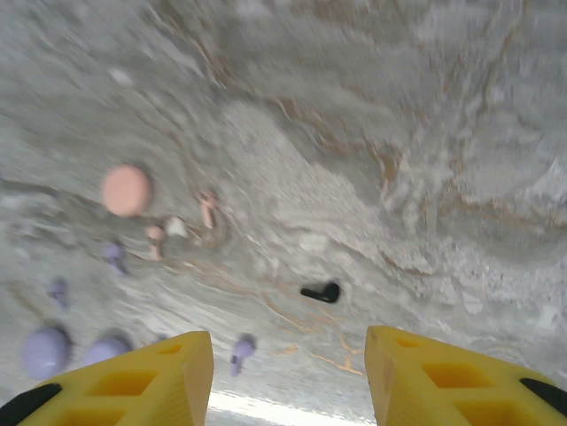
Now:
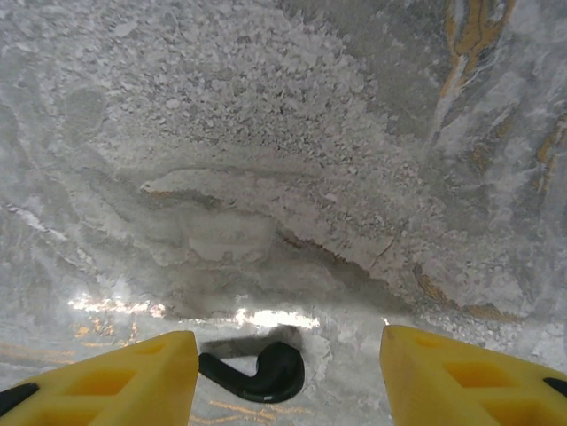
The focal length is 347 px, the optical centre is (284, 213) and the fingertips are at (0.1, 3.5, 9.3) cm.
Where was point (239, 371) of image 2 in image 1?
[316, 293]
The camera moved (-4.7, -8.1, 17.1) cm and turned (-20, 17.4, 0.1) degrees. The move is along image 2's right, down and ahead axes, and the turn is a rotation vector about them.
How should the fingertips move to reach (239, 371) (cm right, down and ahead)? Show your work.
Same point in image 1: (316, 293)
Lens distortion: small
Corrected for the turn = (316, 293) rotated by (20, -17.4, -0.1) degrees = (209, 170)
Shift in y = 170 − 371 = -201 px
Pixels from centre = 170 − 213 = -43 px
Depth = (focal length × move down − pixels from centre × move ahead) / shift = (347 × (-8.1) − (-43) × 17.1) / (-201) = (-2810.7 − (-735.3)) / (-201) = -2075.4 / (-201) = 10.3 cm
Right of the camera = (x − centre x) × depth / focal length = (239 − 284) × 10.3 / 347 = -1.3 cm
Down from the camera = (y − centre y) × depth / focal length = (371 − 213) × 10.3 / 347 = 4.7 cm
Offset = (right, down, depth) − fingertips = (-1.3, 4.7, 10.3) − (0.1, 3.5, 9.3) = (-1.4, 1.2, 1.0) cm
Would the fingertips close on that exact spot? maybe
